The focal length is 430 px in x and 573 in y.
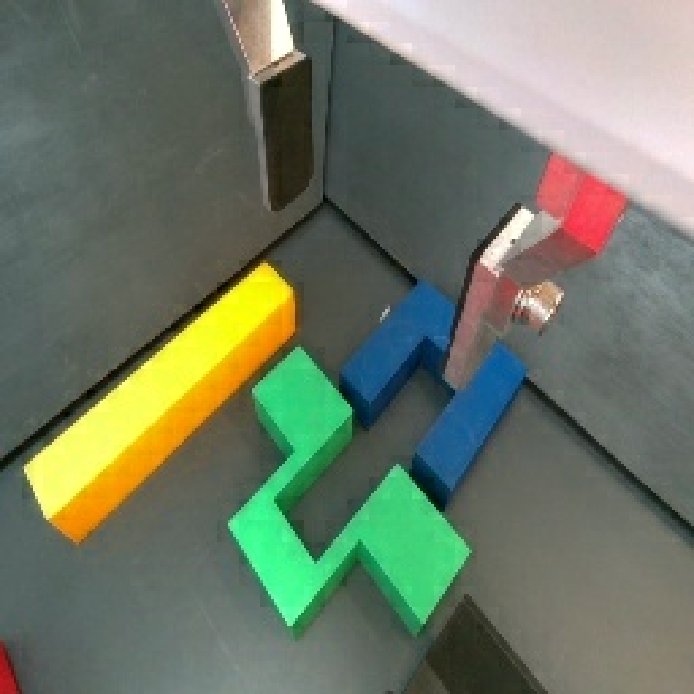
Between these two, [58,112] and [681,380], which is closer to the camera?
[681,380]

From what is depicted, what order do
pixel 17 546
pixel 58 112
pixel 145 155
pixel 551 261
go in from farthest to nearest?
pixel 145 155
pixel 58 112
pixel 17 546
pixel 551 261

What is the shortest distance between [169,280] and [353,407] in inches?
6.94

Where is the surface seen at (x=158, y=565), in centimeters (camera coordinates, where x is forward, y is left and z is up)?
(27.8, 11.9, -10.6)

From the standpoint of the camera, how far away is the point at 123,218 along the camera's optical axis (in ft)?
1.100

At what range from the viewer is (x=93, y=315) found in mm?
330

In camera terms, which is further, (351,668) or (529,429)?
(529,429)

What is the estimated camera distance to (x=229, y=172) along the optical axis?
1.242 feet

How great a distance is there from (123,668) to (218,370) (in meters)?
0.150

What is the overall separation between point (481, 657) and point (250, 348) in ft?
0.716

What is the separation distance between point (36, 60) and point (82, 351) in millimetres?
158

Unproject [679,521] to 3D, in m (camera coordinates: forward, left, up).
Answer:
(0.292, -0.236, -0.090)

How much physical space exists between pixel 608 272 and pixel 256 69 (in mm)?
282

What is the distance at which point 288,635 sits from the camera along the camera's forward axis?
25.9 cm

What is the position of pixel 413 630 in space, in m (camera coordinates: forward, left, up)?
(0.255, -0.045, -0.127)

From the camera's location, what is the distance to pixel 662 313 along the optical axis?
29.3 centimetres

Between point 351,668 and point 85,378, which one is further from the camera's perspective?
point 85,378

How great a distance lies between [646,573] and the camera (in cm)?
27.7

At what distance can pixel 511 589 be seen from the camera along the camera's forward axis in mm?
272

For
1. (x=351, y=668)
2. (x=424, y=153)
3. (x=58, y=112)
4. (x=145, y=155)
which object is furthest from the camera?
(x=424, y=153)

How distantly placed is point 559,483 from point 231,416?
0.247 m

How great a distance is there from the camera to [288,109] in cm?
15.3

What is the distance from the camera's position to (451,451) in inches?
11.15
